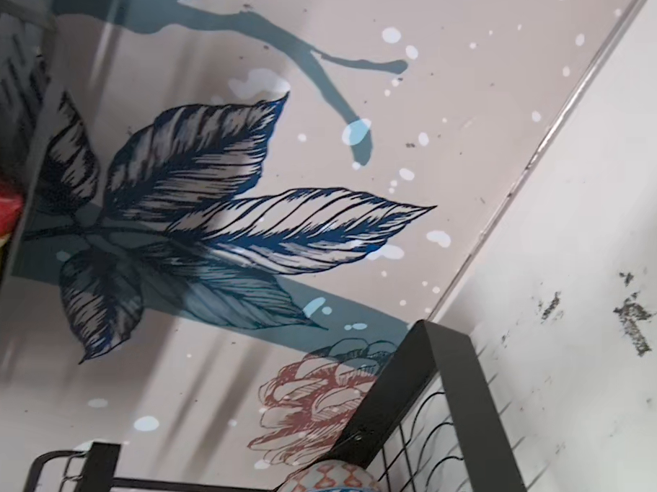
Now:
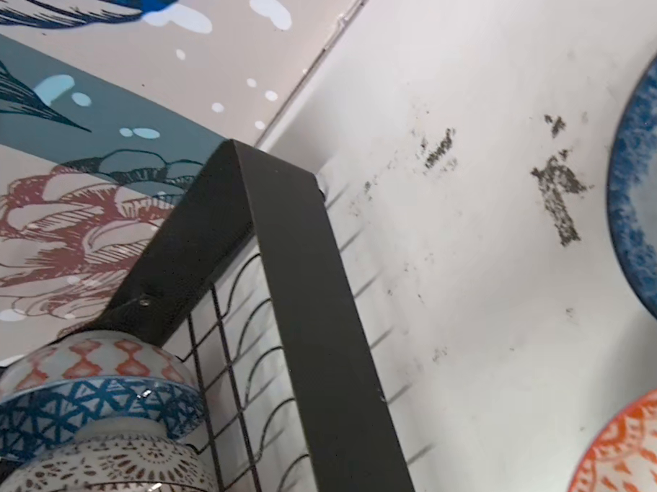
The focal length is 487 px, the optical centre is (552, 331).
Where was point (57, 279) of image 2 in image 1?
[293, 435]
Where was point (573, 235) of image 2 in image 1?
[646, 348]
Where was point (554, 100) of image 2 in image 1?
[624, 262]
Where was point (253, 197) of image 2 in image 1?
[437, 353]
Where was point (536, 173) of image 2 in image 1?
[617, 310]
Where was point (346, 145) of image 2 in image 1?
[488, 313]
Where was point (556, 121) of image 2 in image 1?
[627, 275]
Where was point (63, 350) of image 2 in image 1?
[313, 471]
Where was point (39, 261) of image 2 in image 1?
[285, 422]
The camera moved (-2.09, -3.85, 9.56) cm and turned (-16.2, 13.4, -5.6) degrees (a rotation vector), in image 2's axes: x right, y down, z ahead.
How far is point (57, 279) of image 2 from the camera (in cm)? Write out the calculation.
Match in image 1: (293, 435)
Lens distortion: small, but non-square pixels can throw off triangulation
Estimated depth ~ 46.1 cm
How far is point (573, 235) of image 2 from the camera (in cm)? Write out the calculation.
Match in image 1: (646, 348)
Lens distortion: small
Without the rotation = (646, 348) rotated by (16.2, -13.4, 5.6) degrees = (536, 212)
Shift in x = 536 - 573 = -37 px
Pixels from centre = 536 - 552 = -16 px
Depth = (focal length * move right - pixels from centre * move ahead) / shift = (487 * (-2.09) - (-16) * 9.56) / (-37) = (-1017.83 - (-152.96)) / (-37) = -864.87 / (-37) = 23.4 cm
